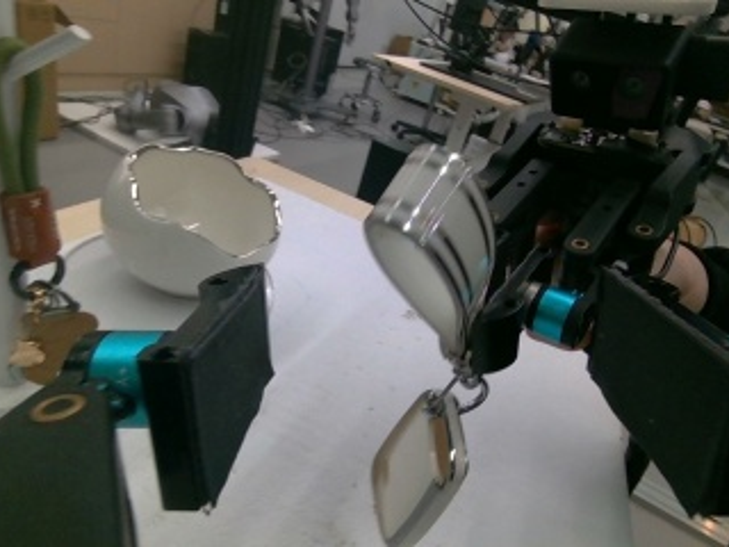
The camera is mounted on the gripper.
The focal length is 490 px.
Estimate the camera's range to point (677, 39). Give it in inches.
Its depth is about 7.0 inches.
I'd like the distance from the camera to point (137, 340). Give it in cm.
Depth: 8.0 centimetres.
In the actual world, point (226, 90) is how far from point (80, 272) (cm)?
It's about 113.1 centimetres.
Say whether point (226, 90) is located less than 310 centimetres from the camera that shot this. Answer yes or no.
yes
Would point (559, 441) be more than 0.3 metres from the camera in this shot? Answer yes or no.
yes
